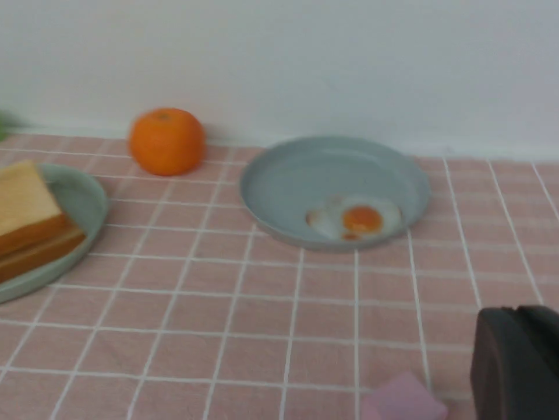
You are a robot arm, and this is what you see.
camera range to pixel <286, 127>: 61 centimetres
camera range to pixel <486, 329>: 10 centimetres
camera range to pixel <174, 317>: 40 centimetres
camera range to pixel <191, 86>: 60 centimetres
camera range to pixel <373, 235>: 46 centimetres
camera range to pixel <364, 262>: 44 centimetres
